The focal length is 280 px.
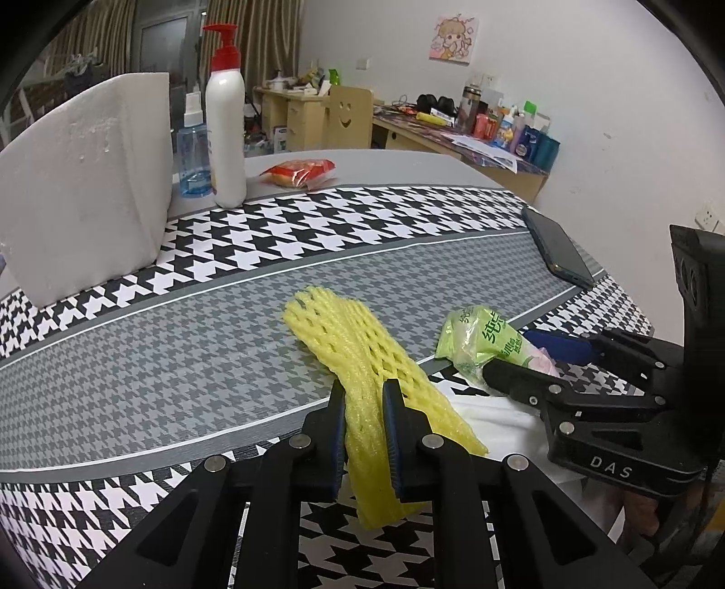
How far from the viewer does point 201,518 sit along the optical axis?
0.141ft

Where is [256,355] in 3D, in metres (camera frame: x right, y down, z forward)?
(-0.061, 0.023, 0.149)

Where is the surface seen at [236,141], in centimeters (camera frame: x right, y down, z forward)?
(-11.9, -16.2, 20.2)

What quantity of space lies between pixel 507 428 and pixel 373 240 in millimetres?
184

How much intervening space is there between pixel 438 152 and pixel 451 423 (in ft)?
2.423

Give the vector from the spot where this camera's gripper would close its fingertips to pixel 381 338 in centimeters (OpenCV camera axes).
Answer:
(0.9, -2.3, 1.0)

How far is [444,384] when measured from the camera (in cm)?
15.5

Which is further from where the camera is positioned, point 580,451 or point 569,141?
point 569,141

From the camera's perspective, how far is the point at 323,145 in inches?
46.96

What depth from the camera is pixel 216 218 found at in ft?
0.775

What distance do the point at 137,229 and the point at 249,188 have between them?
0.162 m

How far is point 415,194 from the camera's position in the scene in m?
0.329

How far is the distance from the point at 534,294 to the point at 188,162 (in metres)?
0.394

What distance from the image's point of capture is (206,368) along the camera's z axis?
0.449ft

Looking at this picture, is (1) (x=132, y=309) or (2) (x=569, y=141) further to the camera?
(2) (x=569, y=141)

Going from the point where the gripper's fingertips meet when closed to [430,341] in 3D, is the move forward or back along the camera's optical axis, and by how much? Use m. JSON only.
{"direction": "forward", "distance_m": 0.044}

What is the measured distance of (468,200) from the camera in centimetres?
35.6

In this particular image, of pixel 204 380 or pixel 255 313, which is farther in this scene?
pixel 255 313

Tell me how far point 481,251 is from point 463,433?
20.3 cm

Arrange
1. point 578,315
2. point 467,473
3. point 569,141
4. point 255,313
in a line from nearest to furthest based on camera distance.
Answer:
point 467,473 → point 255,313 → point 578,315 → point 569,141

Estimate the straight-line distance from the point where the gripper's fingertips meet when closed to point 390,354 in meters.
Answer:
0.020

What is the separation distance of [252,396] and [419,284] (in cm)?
14.3

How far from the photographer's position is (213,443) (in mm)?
111

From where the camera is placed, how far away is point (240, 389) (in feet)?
0.438

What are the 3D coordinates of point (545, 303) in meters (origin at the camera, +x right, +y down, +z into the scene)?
(0.171, -0.011, 0.224)

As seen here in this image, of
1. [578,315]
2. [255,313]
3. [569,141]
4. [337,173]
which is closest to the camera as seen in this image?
[255,313]

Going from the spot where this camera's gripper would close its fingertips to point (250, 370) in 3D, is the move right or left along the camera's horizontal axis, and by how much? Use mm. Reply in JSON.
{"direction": "left", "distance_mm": 62}
